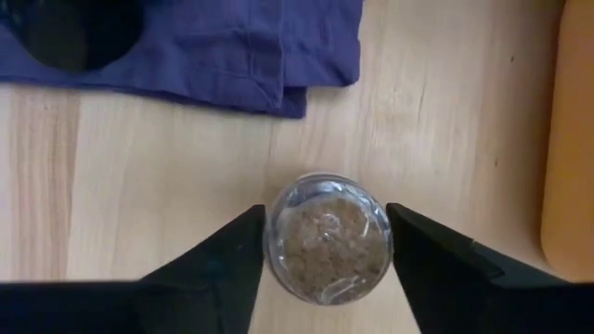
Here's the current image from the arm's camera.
the cloth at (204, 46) from fingertips, gripper axes: Left: 5.0cm / up: 5.9cm / forward: 4.3cm
sensor-to-upright jar distance: 9.0cm
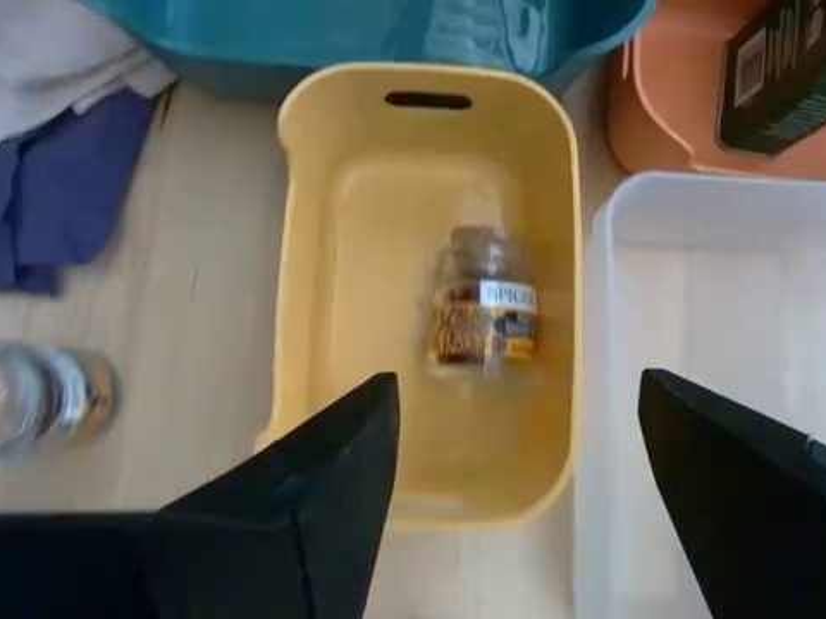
the dark packet from fingertips, gripper axes: Right: 11.8cm / up: 7.4cm / forward: 13.6cm
sensor-to-yellow tray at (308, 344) distance: 22.6cm
